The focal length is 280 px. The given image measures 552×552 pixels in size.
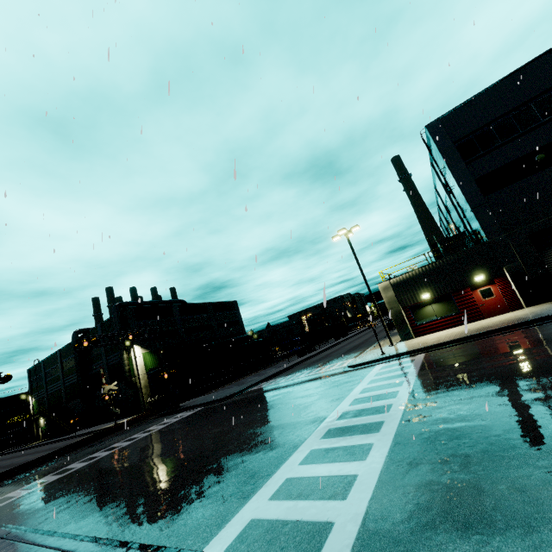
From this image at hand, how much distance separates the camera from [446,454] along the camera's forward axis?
5.46m

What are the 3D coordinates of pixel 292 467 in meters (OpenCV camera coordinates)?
(0.43, 4.96, 7.13)

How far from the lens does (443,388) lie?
9188mm

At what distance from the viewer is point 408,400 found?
9.18 metres

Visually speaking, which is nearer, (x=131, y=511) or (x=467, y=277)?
(x=131, y=511)

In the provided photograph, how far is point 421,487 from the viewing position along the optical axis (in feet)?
15.6

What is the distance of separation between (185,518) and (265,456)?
9.03ft

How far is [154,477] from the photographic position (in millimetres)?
10062

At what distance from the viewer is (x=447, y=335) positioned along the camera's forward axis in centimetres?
1786

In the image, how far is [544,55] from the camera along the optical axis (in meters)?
18.1

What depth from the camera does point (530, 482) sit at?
4.08 meters

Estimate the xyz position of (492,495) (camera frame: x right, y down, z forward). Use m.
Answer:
(3.20, 3.25, 4.09)

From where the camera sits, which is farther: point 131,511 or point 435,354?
point 435,354

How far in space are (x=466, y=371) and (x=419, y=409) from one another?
3481 millimetres

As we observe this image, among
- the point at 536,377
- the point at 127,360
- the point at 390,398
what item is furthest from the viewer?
the point at 127,360

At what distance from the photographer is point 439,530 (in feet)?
12.4

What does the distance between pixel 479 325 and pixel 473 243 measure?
10619 mm

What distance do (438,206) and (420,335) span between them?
28.6 metres

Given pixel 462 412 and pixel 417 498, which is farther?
pixel 462 412

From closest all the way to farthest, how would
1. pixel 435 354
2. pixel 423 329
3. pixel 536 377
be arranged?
pixel 536 377
pixel 435 354
pixel 423 329

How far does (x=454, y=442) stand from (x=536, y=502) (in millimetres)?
2137

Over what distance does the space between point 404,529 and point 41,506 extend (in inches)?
572

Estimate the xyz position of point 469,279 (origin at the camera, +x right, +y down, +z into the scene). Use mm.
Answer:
(13867, 216, 19766)
